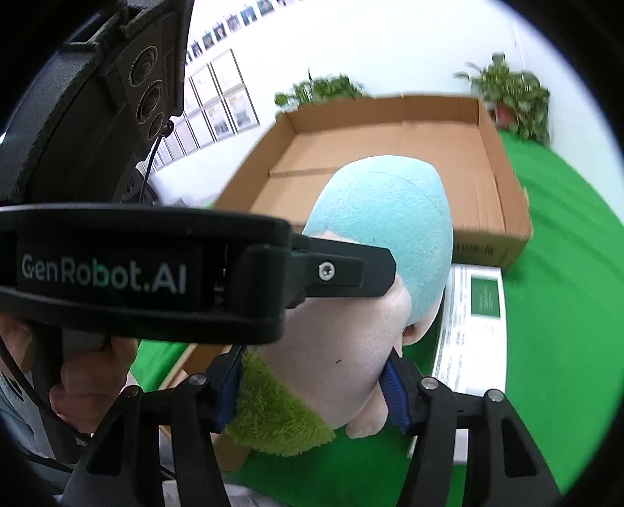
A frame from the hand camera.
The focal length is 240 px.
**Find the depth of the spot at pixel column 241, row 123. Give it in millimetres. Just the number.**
1459

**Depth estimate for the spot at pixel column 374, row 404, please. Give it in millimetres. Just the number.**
105

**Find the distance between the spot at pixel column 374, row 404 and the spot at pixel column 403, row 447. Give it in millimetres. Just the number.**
99

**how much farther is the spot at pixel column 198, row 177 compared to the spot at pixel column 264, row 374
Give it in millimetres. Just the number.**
1933

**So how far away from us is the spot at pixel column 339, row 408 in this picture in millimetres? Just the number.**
91

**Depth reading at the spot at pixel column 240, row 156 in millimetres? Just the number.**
1690

